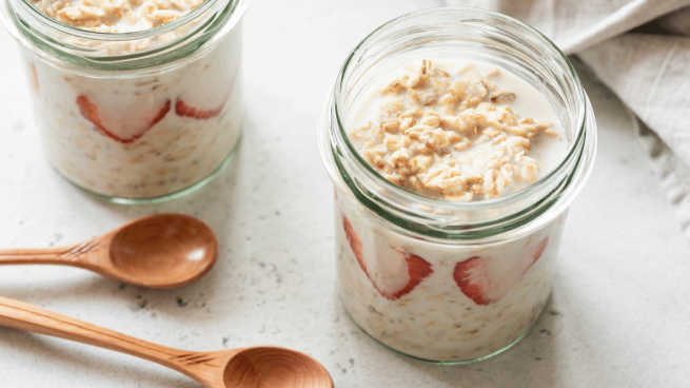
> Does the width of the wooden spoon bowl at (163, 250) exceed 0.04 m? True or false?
false
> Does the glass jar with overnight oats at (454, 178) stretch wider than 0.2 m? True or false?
false
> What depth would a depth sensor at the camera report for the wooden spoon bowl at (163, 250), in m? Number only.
0.435
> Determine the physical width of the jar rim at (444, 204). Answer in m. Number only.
0.085
